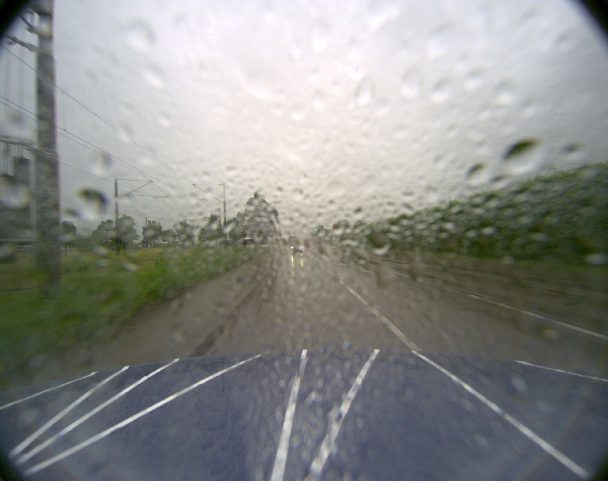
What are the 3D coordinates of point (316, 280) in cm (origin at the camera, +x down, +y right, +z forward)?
(157, 48, 891)

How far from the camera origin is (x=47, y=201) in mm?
4308

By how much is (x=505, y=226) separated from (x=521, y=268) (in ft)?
8.51

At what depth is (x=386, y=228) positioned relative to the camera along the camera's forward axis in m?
25.2

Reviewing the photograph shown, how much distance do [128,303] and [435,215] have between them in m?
18.7

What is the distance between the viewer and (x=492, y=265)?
34.1 feet

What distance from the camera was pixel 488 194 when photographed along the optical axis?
1213 cm

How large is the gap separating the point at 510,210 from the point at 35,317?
16.1 m

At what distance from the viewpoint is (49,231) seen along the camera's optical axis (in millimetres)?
4356

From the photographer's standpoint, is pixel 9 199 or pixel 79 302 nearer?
pixel 9 199

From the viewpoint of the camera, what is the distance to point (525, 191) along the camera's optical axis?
10.1 m

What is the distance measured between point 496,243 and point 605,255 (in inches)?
156

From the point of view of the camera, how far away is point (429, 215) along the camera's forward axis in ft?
57.9

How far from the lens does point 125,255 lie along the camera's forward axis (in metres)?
19.0

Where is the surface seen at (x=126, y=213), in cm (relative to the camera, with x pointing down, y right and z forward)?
(-641, -3916, 4667)

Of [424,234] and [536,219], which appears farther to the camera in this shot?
[424,234]

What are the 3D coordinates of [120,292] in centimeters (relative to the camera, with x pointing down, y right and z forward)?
(118, -446, 515)

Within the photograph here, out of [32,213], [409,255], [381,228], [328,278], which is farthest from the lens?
[381,228]

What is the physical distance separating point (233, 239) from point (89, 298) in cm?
4945

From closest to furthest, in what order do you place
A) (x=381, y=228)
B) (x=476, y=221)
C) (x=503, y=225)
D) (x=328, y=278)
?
1. (x=328, y=278)
2. (x=503, y=225)
3. (x=476, y=221)
4. (x=381, y=228)

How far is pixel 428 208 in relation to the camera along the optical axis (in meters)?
18.6

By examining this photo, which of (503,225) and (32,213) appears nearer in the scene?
(32,213)

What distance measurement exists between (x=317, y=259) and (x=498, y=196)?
1239cm
